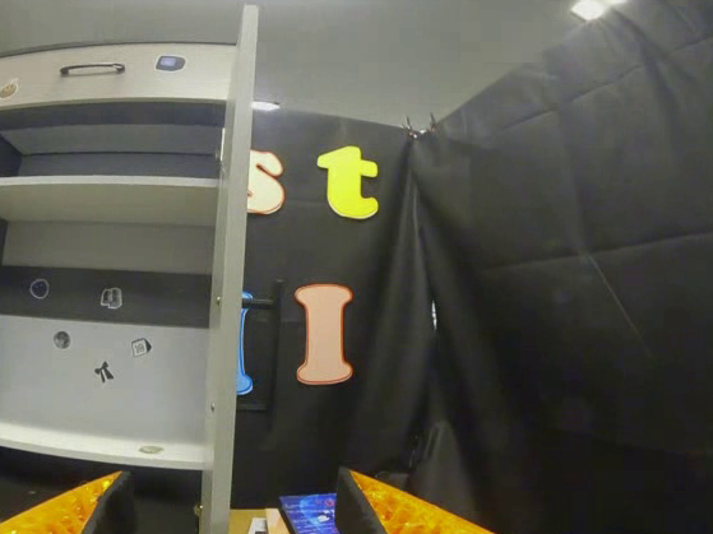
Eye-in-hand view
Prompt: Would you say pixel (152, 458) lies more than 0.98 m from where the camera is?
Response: no

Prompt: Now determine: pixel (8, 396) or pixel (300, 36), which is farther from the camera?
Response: pixel (300, 36)

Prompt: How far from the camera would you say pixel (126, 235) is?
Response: 0.697 m

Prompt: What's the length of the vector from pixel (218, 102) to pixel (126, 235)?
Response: 0.347 m

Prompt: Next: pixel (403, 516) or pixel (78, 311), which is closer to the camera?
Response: pixel (403, 516)

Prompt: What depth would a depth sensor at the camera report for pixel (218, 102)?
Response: 0.561 m

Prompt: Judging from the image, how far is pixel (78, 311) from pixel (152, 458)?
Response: 0.382 m

